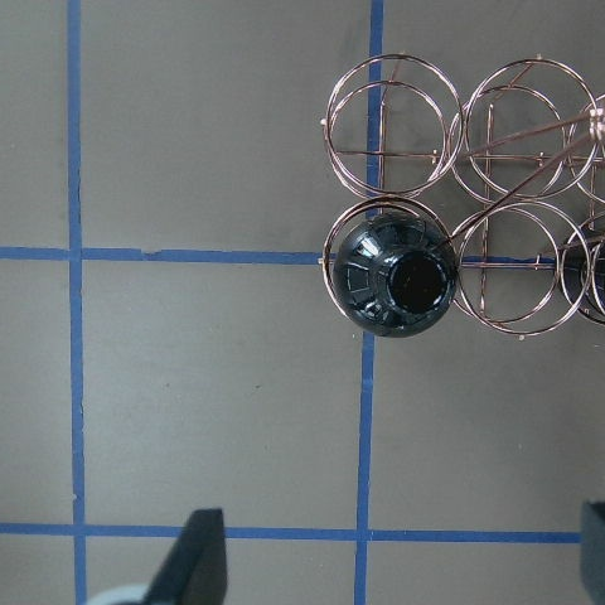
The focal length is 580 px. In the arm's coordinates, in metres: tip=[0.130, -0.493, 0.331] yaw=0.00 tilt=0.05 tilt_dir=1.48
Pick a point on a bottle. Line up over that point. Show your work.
Bottle: pixel (396, 261)
Going straight down, the gripper lands at: (369, 356)
Error right in the image ≈ 0.005 m
Error up in the image ≈ 0.072 m
Image right, in the arm's axes = (cos(yaw), sin(yaw)) = (cos(0.00), sin(0.00)) = (1.000, 0.000)
Image up, in the arm's axes = (-sin(yaw), cos(yaw)) = (0.000, 1.000)
Move = error right * image right + error up * image up = 0.005 * (1.000, 0.000) + 0.072 * (0.000, 1.000) = (0.005, 0.072) m
New position = tip + move = (0.130, -0.493) + (0.005, 0.072) = (0.135, -0.421) m
Length of the move = sqrt(0.005^2 + 0.072^2) = 0.072 m
Lined up to begin with (within 0.02 m)? 0.072 >= 0.02, so no
